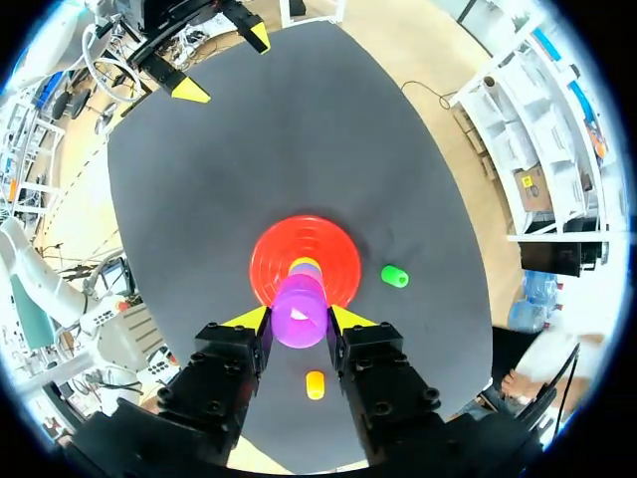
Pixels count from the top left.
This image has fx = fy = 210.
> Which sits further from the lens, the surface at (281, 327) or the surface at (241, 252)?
The surface at (241, 252)
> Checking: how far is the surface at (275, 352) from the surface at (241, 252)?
Roughly 18.5 centimetres
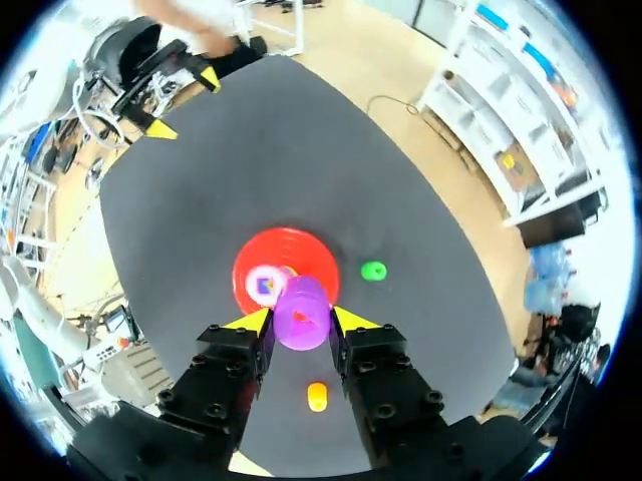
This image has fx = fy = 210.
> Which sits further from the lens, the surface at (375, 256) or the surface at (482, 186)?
The surface at (482, 186)
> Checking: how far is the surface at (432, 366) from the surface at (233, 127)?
Roughly 64.7 centimetres
